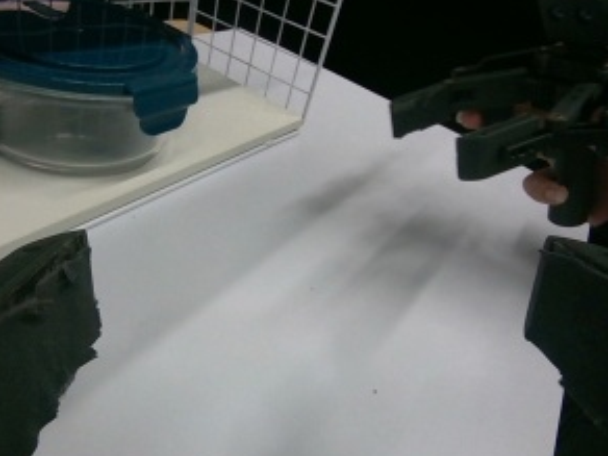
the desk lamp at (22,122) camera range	Not in the image
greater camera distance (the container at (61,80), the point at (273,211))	The point at (273,211)
